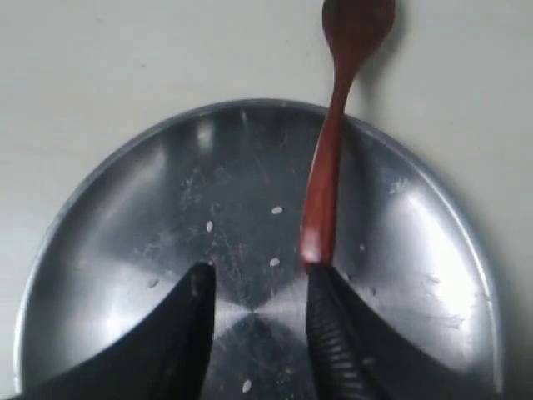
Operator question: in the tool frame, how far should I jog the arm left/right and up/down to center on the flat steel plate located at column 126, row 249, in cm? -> Left by 6.3 cm, down by 2.3 cm.
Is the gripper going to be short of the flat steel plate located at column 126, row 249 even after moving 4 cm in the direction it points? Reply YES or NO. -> YES.
